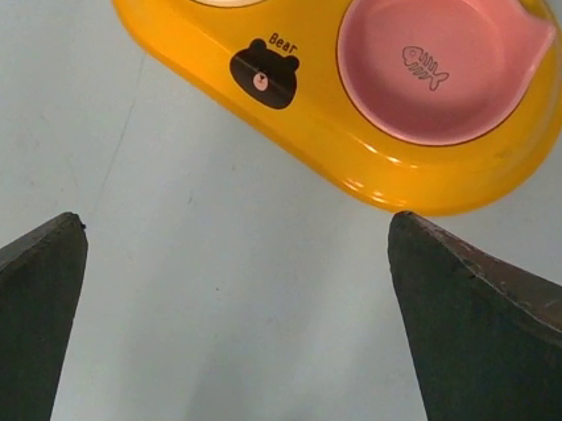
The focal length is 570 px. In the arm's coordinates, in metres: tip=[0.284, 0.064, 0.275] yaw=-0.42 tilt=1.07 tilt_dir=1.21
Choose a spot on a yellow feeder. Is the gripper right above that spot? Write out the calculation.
Yellow feeder: at (438, 177)
Going straight down, the gripper lands at: (280, 244)
Offset right in the picture: about 0.107 m
Offset up in the picture: about 0.041 m
Picture right, in the arm's axes = (cos(yaw), sin(yaw)) = (cos(-0.42), sin(-0.42)) = (0.913, -0.408)
Picture up, in the arm's axes = (-sin(yaw), cos(yaw)) = (0.408, 0.913)
Move = offset right * picture right + offset up * picture up = 0.107 * (0.913, -0.408) + 0.041 * (0.408, 0.913) = (0.114, -0.006) m
Goal = tip + move = (0.284, 0.064) + (0.114, -0.006) = (0.398, 0.058) m
Distance to move = sqrt(0.114^2 + (-0.006)^2) = 0.114 m
Lined up (within 0.02 m)? 0.114 >= 0.02, so no
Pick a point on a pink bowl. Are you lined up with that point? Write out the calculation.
Pink bowl: at (438, 48)
Going straight down, the gripper lands at: (280, 244)
Offset right in the picture: about 0.117 m
Offset up in the picture: about 0.136 m
Picture right, in the arm's axes = (cos(yaw), sin(yaw)) = (cos(-0.42), sin(-0.42)) = (0.913, -0.408)
Picture up, in the arm's axes = (-sin(yaw), cos(yaw)) = (0.408, 0.913)
Move = offset right * picture right + offset up * picture up = 0.117 * (0.913, -0.408) + 0.136 * (0.408, 0.913) = (0.162, 0.076) m
Goal = tip + move = (0.284, 0.064) + (0.162, 0.076) = (0.446, 0.140) m
Distance to move = sqrt(0.162^2 + 0.076^2) = 0.179 m
Lined up (within 0.02 m)? 0.179 >= 0.02, so no
